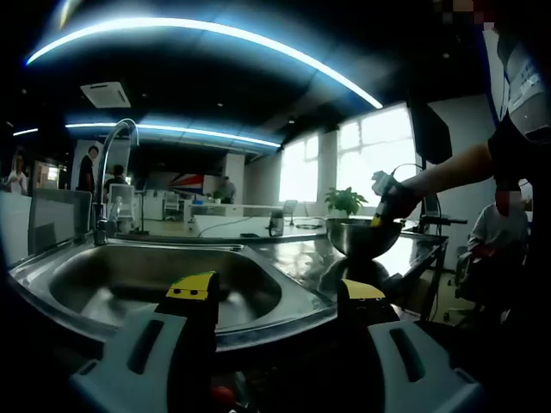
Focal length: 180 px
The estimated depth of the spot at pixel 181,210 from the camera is 14.8 ft.
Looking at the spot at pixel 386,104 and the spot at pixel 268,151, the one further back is the spot at pixel 268,151.
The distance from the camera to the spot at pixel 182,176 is 14.9 ft.
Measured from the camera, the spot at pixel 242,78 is 7.0 ft away.
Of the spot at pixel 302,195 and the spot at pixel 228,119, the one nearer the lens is the spot at pixel 228,119.
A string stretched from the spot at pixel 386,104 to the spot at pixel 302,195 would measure 8.2 ft.
